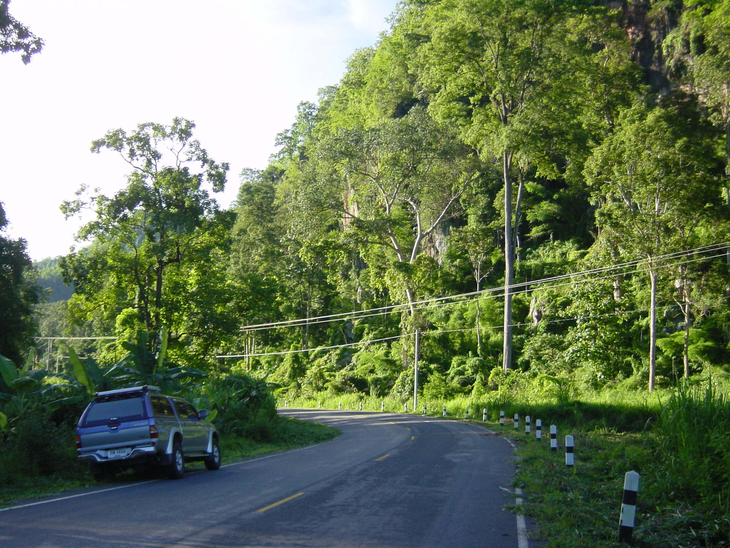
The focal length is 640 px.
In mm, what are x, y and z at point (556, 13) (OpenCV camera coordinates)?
(10845, -14786, 36500)

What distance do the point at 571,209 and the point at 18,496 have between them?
49849mm

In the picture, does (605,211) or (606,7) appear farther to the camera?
(606,7)

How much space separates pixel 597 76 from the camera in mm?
40344

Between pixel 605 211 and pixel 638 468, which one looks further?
pixel 605 211

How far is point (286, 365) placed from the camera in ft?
202

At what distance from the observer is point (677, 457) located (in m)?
10.3

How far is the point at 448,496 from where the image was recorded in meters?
10.0

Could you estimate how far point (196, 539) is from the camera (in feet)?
22.4

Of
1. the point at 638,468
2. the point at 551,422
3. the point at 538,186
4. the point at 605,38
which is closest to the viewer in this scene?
the point at 638,468

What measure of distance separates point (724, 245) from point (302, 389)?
3750cm

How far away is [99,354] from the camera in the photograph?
1521 inches

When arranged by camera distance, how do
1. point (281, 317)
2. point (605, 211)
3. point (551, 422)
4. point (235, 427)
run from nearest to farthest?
point (235, 427) < point (551, 422) < point (605, 211) < point (281, 317)

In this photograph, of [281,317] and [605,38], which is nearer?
[605,38]

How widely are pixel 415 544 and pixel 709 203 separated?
30.6m

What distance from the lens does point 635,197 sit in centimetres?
3145

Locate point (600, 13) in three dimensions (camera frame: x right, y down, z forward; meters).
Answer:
(15.74, -17.38, 42.97)

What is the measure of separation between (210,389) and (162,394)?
9.61m

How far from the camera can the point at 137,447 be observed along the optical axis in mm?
11602

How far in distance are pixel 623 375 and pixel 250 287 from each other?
2189 centimetres

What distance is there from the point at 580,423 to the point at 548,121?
1647 centimetres

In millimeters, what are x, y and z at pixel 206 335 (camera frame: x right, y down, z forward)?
(-8139, 3177, 33062)

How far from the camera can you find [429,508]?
8898mm
